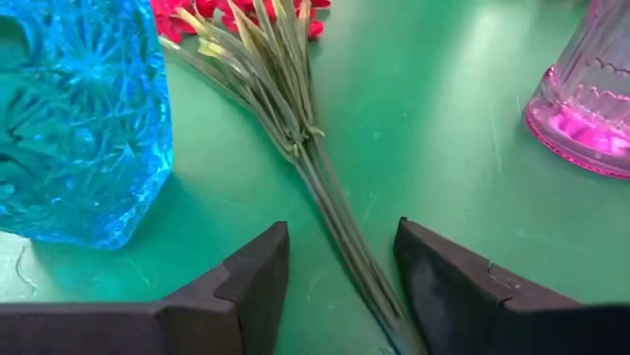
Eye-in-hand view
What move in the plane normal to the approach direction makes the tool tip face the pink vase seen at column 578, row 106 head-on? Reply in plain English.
0.092 m to the right and 0.040 m up in the tool frame.
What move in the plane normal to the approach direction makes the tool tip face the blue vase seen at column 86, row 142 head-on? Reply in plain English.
0.070 m to the left and 0.037 m up in the tool frame.
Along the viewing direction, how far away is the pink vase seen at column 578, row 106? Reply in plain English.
Approximately 0.124 m.
